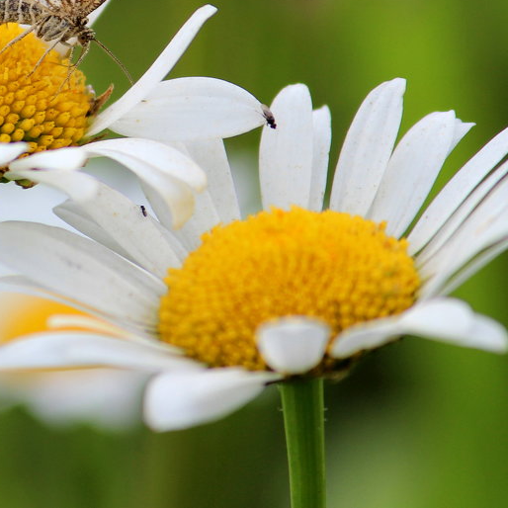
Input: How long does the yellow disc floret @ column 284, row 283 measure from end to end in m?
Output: 0.018 meters
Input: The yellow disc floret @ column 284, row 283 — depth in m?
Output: 0.131 meters
